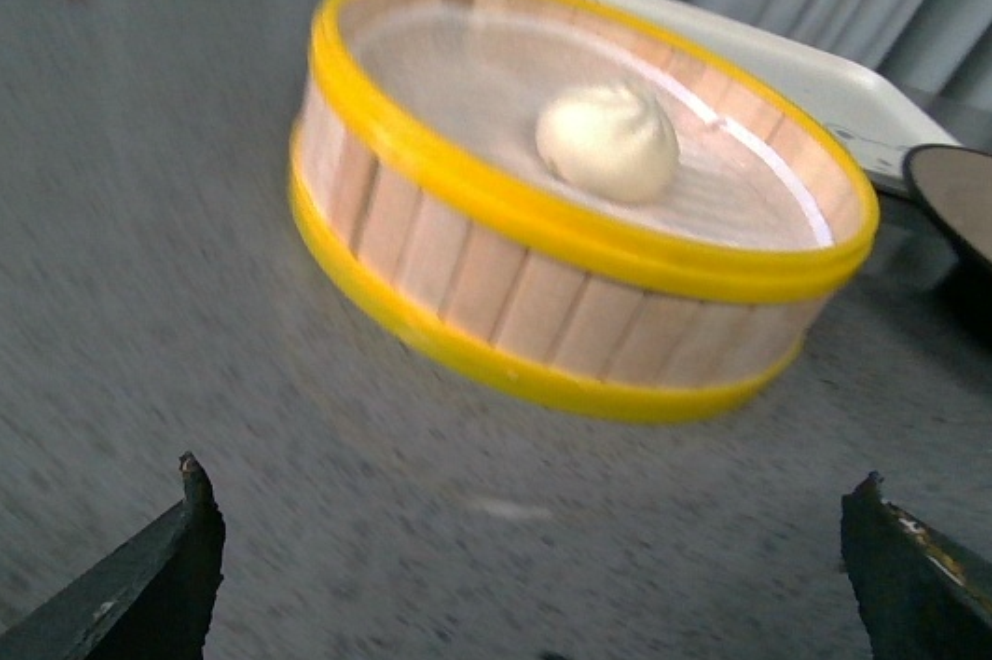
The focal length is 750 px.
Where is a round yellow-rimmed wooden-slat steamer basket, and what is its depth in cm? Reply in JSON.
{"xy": [498, 293], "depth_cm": 21.4}
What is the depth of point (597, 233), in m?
0.196
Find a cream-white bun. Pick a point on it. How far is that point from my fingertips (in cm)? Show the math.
Where the fingertips would meet: at (523, 519), depth ≈ 10.2 cm
Cream-white bun: at (608, 138), depth ≈ 27.4 cm
Forward = object depth - fingertip depth = 27.4 - 10.2 = 17.2 cm
Right of the fingertips ≈ 4.7 cm
Down from the fingertips ≈ -10.4 cm
Distance = √(forward² + right² + down²) = √(17.2² + 4.7² + (-10.4)²) = 20.6 cm
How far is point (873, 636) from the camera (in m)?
0.093
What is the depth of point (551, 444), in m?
0.224
